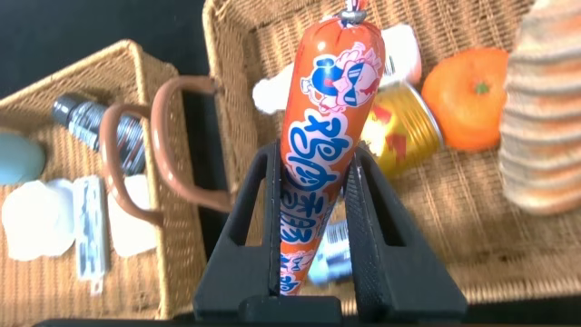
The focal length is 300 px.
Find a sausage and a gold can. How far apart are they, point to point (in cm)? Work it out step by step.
Sausage: at (329, 109), depth ≈ 9.2 cm
Gold can: at (404, 127), depth ≈ 20.6 cm
Difference across the image ≈ 6.9 cm
Depth difference = 20.6 - 9.2 = 11.4 cm
Total distance = √(difference across the image² + depth difference²) = √(6.9² + 11.4²) = 13.3 cm
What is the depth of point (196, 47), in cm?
36.5
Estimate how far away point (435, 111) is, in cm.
21.5
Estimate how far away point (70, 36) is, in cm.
44.9
